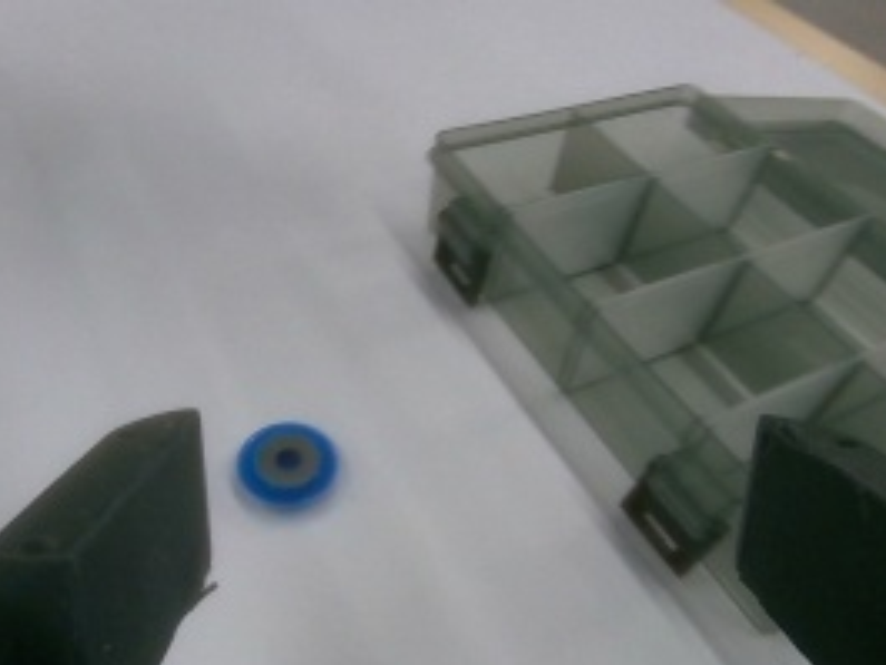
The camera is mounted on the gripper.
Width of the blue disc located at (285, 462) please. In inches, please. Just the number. 1.1
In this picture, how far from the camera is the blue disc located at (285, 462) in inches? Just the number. 8.3
